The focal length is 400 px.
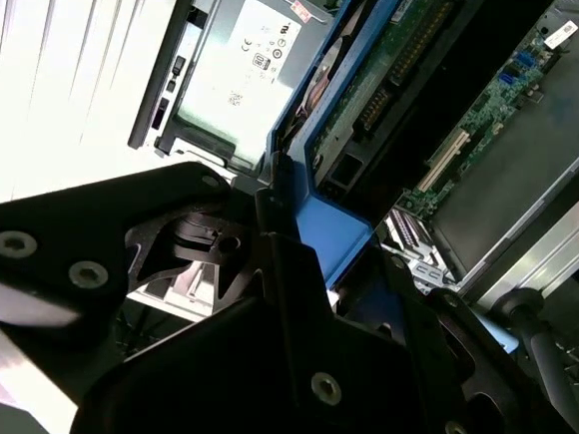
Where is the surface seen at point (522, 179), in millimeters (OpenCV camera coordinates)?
(227, -37, 382)

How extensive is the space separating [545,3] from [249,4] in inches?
8.60

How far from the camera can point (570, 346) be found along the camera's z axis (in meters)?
1.764

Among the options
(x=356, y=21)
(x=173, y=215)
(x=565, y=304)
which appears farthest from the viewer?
(x=565, y=304)

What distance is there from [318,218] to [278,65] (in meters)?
0.204

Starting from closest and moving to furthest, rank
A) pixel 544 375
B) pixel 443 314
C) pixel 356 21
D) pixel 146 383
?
pixel 146 383
pixel 443 314
pixel 356 21
pixel 544 375

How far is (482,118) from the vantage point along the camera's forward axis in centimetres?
45.7

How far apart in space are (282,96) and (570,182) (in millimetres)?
254

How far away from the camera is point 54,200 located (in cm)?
7.8

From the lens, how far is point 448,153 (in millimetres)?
467

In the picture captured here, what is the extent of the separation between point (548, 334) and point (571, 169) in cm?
35.4

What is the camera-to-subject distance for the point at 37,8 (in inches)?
16.30

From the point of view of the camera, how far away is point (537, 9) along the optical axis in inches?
3.98

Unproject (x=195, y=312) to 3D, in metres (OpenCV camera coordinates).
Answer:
(-0.151, 0.154, 0.631)

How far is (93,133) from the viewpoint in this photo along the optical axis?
482mm

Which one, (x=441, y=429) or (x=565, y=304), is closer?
(x=441, y=429)

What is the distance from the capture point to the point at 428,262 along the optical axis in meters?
0.411

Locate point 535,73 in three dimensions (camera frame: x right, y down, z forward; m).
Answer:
(0.270, -0.158, 0.432)

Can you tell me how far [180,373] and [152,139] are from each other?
0.916 ft

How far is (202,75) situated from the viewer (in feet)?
0.976

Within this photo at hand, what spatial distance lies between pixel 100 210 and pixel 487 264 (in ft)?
1.234

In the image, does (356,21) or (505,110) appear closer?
(356,21)
